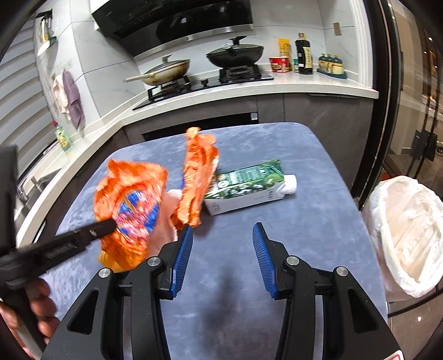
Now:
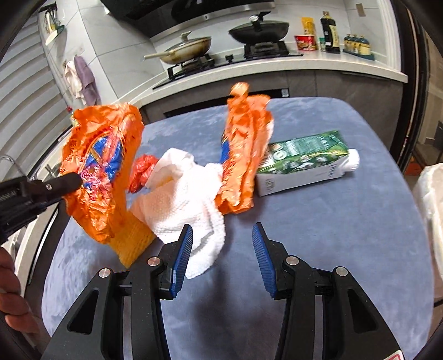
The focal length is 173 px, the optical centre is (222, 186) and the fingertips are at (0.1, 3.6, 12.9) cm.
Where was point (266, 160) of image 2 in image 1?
[211, 188]
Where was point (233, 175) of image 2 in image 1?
[184, 200]
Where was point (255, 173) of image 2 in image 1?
[203, 198]
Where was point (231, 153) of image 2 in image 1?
[185, 183]
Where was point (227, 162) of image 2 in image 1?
[183, 189]
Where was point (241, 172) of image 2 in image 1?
[190, 198]
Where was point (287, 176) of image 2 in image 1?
[229, 200]
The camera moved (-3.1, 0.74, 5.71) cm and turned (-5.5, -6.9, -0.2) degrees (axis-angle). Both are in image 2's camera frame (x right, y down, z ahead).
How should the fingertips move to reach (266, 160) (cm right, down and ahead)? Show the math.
In image 1: (211, 188)
Lens distortion: small
With the camera's turn undone = (211, 188) rotated by (5.5, 6.9, 0.2) degrees = (232, 171)
Shift in x = 232 − 266 = -34 px
Pixels from centre = 232 − 222 = 10 px
Depth = (focal length × move right − pixels from centre × move ahead) / shift = (173 × (-3.1) − 10 × 5.71) / (-34) = (-536.3 − 57.1) / (-34) = -593.4 / (-34) = 17.5 cm
Right of the camera = (x − centre x) × depth / focal length = (266 − 222) × 17.5 / 173 = 4.5 cm
Down from the camera = (y − centre y) × depth / focal length = (160 − 186) × 17.5 / 173 = -2.6 cm
From the fingertips = (right, down, depth) − fingertips = (4.5, -2.6, 17.5) − (0.1, 3.6, 12.9) = (4.4, -6.2, 4.6) cm
If I closed now, would that point be between the fingertips? no
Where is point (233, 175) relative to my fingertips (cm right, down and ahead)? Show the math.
In image 1: (184, 200)
Lens distortion: small
With the camera's turn undone = (184, 200) rotated by (5.5, 6.9, 0.2) degrees = (205, 183)
Shift in x = 205 − 233 = -28 px
Pixels from centre = 205 − 222 = -17 px
Depth = (focal length × move right − pixels from centre × move ahead) / shift = (173 × (-3.1) − (-17) × 5.71) / (-28) = (-536.3 − (-97.07)) / (-28) = -439.23 / (-28) = 15.7 cm
Right of the camera = (x − centre x) × depth / focal length = (233 − 222) × 15.7 / 173 = 1.0 cm
Down from the camera = (y − centre y) × depth / focal length = (175 − 186) × 15.7 / 173 = -1.0 cm
From the fingertips = (right, down, depth) − fingertips = (1.0, -1.0, 15.7) − (0.1, 3.6, 12.9) = (0.9, -4.6, 2.8) cm
If I closed now, would that point be between the fingertips? no
